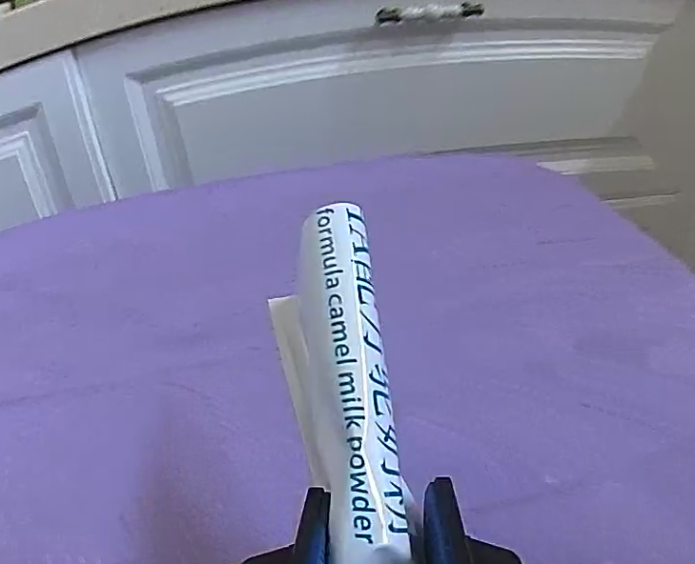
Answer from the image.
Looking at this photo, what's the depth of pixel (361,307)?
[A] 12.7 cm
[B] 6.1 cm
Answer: A
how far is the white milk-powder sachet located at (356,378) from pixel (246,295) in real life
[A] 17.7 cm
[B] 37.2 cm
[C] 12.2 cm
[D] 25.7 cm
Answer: A
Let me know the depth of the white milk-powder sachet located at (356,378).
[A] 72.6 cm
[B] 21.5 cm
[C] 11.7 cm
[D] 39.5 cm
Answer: C
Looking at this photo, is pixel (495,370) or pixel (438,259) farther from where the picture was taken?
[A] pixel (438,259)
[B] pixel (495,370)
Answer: A
